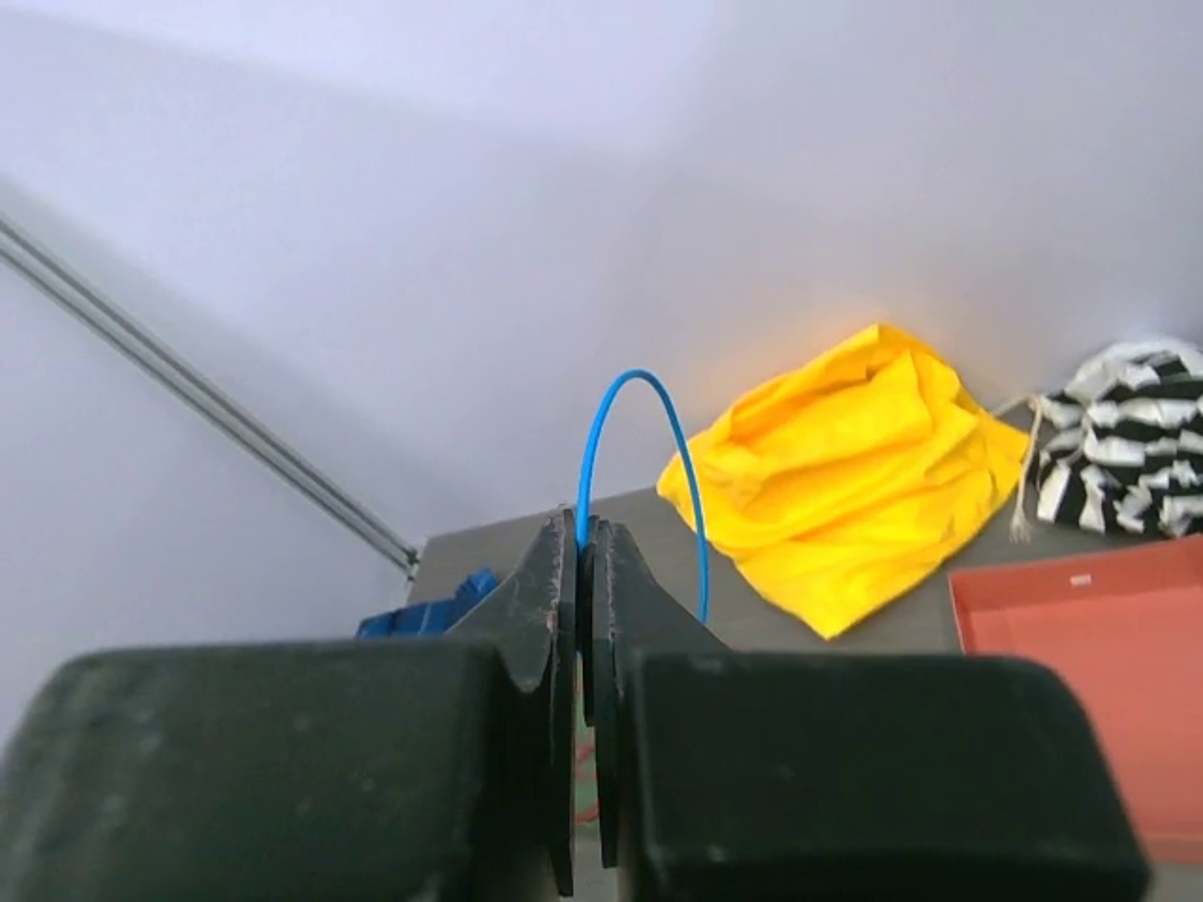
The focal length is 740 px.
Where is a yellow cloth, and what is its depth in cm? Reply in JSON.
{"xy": [854, 468], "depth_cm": 68.0}
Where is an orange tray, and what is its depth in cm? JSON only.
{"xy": [1113, 619], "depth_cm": 56.9}
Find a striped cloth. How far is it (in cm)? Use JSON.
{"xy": [1121, 465], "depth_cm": 57.3}
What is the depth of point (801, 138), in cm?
56.4
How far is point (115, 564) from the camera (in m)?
0.780
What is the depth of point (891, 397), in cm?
67.1
